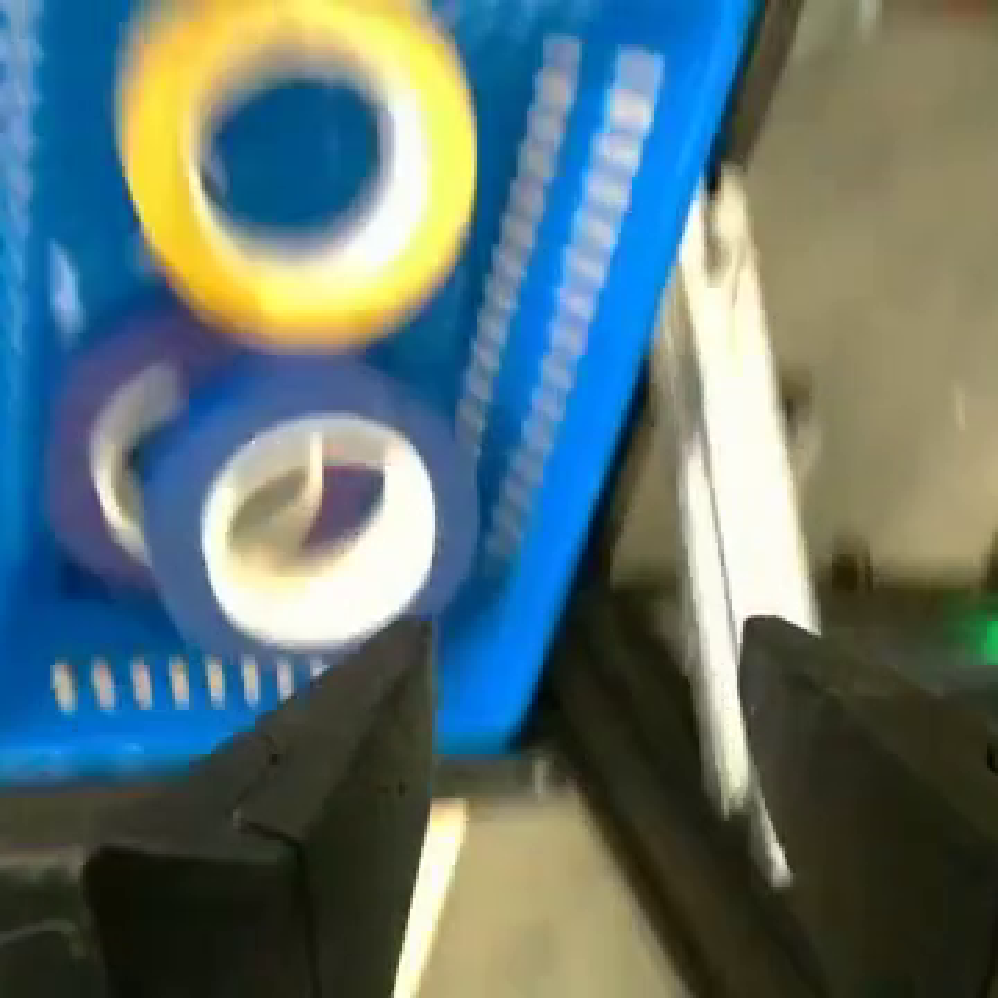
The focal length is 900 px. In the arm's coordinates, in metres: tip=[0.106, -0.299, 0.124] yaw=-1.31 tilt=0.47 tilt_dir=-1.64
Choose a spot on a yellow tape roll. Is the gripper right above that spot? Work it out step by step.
Yellow tape roll: at (322, 295)
Where the gripper would land: (377, 429)
Offset right in the image ~ -0.005 m
Offset up in the image ~ 0.023 m
Image right, in the arm's axes = (cos(yaw), sin(yaw)) = (cos(-1.31), sin(-1.31)) = (0.258, -0.966)
Image up, in the arm's axes = (-sin(yaw), cos(yaw)) = (0.966, 0.258)
Move = offset right * image right + offset up * image up = -0.005 * (0.258, -0.966) + 0.023 * (0.966, 0.258) = (0.021, 0.011) m
Goal = tip + move = (0.106, -0.299) + (0.021, 0.011) = (0.127, -0.288) m
Length of the move = sqrt(0.021**2 + 0.011**2) = 0.024 m
Lined up (within 0.02 m)? 0.024 >= 0.02, so no
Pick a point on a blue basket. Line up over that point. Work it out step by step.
Blue basket: at (70, 691)
Where the gripper would land: (377, 429)
Offset right in the image ~ -0.065 m
Offset up in the image ~ -0.046 m
Image right, in the arm's axes = (cos(yaw), sin(yaw)) = (cos(-1.31), sin(-1.31)) = (0.258, -0.966)
Image up, in the arm's axes = (-sin(yaw), cos(yaw)) = (0.966, 0.258)
Move = offset right * image right + offset up * image up = -0.065 * (0.258, -0.966) + (-0.046) * (0.966, 0.258) = (-0.061, 0.051) m
Goal = tip + move = (0.106, -0.299) + (-0.061, 0.051) = (0.045, -0.248) m
Length of the move = sqrt((-0.061)**2 + 0.051**2) = 0.080 m
Already lined up (within 0.02 m)? 0.080 >= 0.02, so no
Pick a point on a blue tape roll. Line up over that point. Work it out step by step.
Blue tape roll: at (292, 414)
Where the gripper would land: (377, 429)
Offset right in the image ~ -0.015 m
Offset up in the image ~ 0.005 m
Image right, in the arm's axes = (cos(yaw), sin(yaw)) = (cos(-1.31), sin(-1.31)) = (0.258, -0.966)
Image up, in the arm's axes = (-sin(yaw), cos(yaw)) = (0.966, 0.258)
Move = offset right * image right + offset up * image up = -0.015 * (0.258, -0.966) + 0.005 * (0.966, 0.258) = (0.001, 0.016) m
Goal = tip + move = (0.106, -0.299) + (0.001, 0.016) = (0.107, -0.283) m
Length of the move = sqrt(0.001**2 + 0.016**2) = 0.016 m
Already lined up (within 0.02 m)? 0.016 < 0.02, so yes
